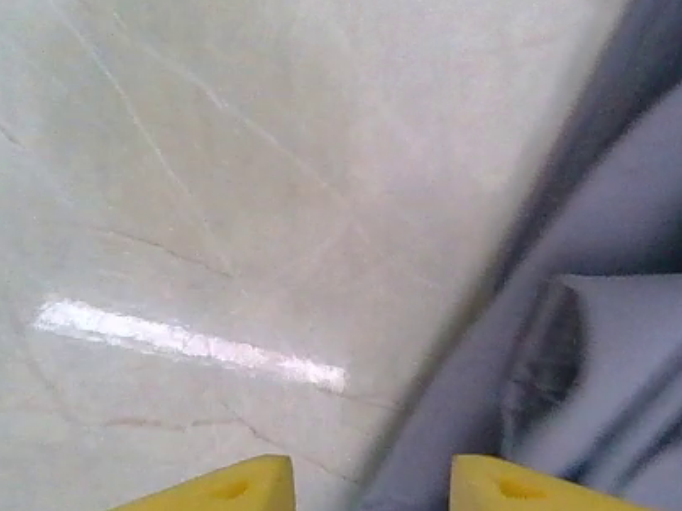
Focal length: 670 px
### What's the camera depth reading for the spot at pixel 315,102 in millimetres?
122 mm

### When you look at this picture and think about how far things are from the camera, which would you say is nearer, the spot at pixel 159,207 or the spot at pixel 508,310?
the spot at pixel 159,207

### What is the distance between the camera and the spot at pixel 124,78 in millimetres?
113 mm

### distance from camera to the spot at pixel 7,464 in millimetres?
141 mm

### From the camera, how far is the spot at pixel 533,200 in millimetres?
141 mm

